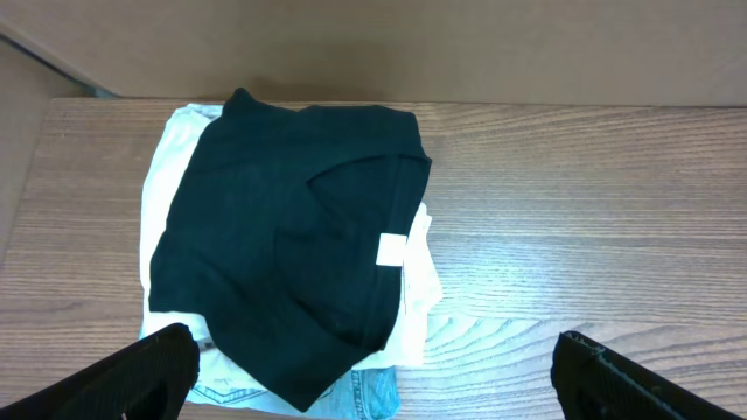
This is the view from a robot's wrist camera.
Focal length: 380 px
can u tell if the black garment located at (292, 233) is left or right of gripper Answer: left
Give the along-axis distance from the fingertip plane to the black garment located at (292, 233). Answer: about 19.9 centimetres
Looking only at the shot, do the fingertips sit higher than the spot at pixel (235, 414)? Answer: yes
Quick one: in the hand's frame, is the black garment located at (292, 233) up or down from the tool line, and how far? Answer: down by 8.1 centimetres
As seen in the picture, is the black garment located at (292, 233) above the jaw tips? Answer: yes
